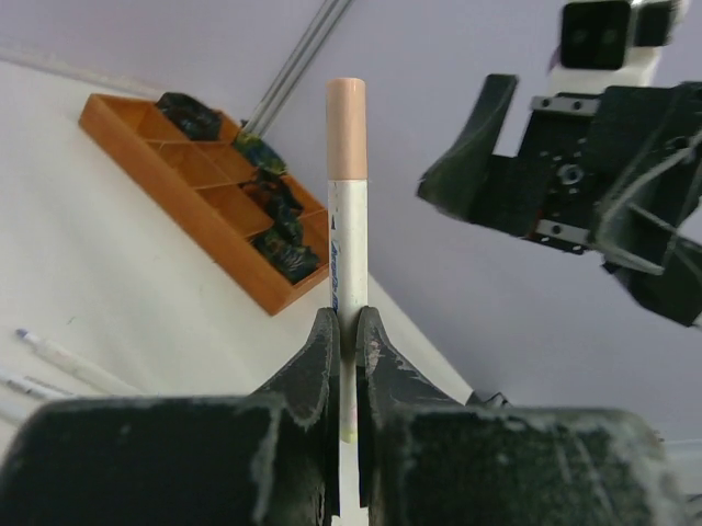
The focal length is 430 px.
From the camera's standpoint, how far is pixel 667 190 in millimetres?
224

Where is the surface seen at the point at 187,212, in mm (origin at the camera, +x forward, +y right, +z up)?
(509, -203, 60)

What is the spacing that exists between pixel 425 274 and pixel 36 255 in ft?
1.970

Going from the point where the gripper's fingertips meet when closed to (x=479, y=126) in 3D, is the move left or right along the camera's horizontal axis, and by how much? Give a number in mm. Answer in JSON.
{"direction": "right", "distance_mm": 79}

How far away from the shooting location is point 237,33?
2.424 feet

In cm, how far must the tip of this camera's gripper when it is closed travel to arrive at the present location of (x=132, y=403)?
11.5

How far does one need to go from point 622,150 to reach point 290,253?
367 mm

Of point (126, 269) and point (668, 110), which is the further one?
point (126, 269)

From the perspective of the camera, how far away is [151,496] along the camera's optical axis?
0.030 meters

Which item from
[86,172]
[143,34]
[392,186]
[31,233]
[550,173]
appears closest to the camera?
[550,173]

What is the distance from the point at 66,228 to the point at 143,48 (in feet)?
1.250

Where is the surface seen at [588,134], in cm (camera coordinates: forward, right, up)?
(25.3, 13.8, 7.6)

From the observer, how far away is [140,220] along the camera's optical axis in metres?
0.481

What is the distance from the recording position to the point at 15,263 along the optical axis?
1.129 feet

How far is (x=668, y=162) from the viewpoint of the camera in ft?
0.657

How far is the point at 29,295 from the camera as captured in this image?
13.08 inches

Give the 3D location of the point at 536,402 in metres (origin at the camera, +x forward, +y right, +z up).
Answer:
(0.746, 0.315, -0.247)

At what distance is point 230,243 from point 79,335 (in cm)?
19.7

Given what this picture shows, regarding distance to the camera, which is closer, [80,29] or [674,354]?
[80,29]

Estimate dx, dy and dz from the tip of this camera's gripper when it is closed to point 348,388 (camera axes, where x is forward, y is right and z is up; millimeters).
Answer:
(-8, -1, -23)

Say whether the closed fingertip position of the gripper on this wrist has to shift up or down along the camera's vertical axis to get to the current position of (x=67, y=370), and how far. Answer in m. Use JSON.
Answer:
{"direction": "down", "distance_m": 0.061}

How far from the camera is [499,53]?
71.2 centimetres

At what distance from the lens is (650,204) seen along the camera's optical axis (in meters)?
0.225

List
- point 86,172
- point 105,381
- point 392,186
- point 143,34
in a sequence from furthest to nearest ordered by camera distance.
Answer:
point 392,186 > point 143,34 > point 86,172 > point 105,381

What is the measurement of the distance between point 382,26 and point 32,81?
22.23 inches

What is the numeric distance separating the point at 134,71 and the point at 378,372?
0.744 meters
